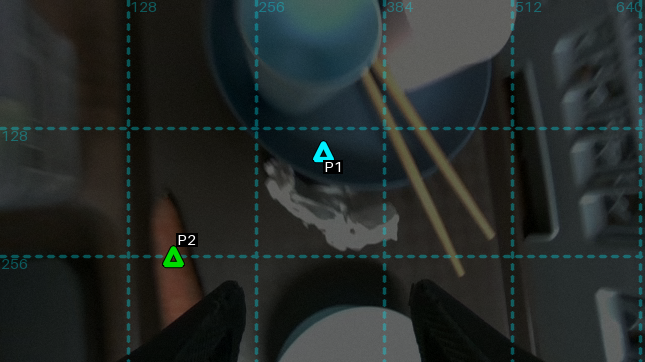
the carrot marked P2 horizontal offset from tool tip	Left: 0.093 meters.
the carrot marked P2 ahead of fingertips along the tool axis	0.089 meters.
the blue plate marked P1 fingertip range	0.160 meters.
